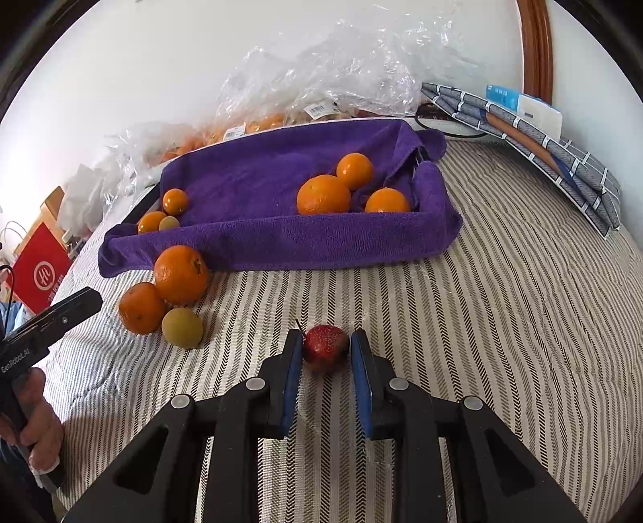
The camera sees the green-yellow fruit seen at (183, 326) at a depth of 13.1 cm.
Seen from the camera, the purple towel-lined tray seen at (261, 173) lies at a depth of 26.7 cm.
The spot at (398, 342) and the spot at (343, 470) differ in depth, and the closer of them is the spot at (343, 470).
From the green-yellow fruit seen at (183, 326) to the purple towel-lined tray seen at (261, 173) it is 20.3 cm.
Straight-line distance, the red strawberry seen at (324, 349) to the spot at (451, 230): 11.3 cm.
